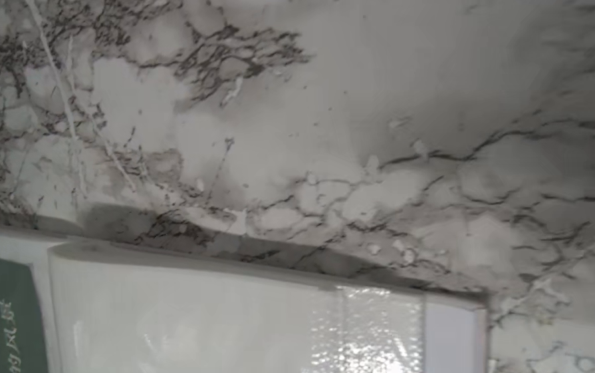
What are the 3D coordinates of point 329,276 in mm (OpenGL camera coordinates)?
(14, -34, -177)

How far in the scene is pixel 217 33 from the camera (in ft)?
0.643

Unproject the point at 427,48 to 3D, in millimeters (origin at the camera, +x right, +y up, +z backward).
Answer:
(44, 42, -147)

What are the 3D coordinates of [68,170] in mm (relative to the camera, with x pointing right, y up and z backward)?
(-124, 7, -268)

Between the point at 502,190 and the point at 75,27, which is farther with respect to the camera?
the point at 75,27

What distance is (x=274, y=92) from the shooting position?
0.183 m

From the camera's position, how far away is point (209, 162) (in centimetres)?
20.7

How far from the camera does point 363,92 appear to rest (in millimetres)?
161

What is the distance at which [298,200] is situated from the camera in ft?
0.603

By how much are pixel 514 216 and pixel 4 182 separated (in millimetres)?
302

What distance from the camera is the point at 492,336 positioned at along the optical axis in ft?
0.468

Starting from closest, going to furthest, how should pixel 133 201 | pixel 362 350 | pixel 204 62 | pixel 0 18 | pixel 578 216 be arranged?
pixel 578 216 < pixel 362 350 < pixel 204 62 < pixel 133 201 < pixel 0 18

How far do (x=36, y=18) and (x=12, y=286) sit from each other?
5.86 inches

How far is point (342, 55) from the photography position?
0.165m

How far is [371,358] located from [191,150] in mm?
117

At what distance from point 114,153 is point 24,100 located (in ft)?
0.259

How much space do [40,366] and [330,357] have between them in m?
0.211

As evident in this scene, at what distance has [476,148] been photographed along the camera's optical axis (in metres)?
0.141

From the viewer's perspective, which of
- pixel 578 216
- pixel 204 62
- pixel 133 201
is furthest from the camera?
pixel 133 201

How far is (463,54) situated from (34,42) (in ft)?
0.771

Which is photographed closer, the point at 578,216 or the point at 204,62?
the point at 578,216

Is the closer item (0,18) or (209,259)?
(209,259)

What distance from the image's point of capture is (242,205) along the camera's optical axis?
0.201 meters
